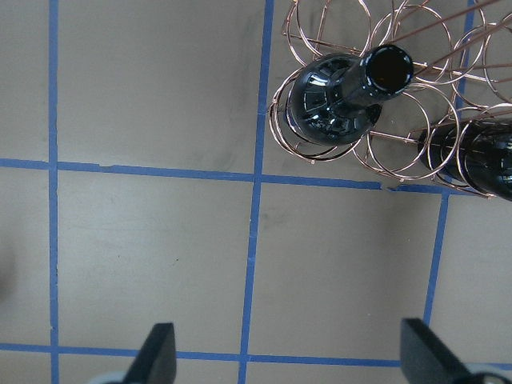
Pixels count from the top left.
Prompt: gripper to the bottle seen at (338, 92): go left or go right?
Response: right

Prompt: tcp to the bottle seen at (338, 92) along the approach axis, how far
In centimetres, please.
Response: 10

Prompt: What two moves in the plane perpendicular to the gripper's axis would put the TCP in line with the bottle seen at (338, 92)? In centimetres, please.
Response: 4 to the right; 12 up

